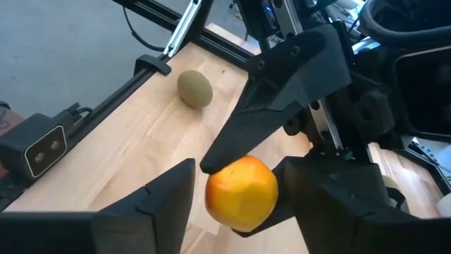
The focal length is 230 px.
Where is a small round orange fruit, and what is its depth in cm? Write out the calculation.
Location: (241, 192)
Endpoints: (215, 219), (267, 167)
Size in pixels = √((267 − 215)² + (219 − 167)²) = 74 px
Actual size ≈ 2.9 cm
Distance = focal length × actual size ÷ size in pixels = 230 × 2.9 ÷ 74 = 9.0 cm
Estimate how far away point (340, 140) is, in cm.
13.8
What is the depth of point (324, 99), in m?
0.131
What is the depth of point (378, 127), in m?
0.122
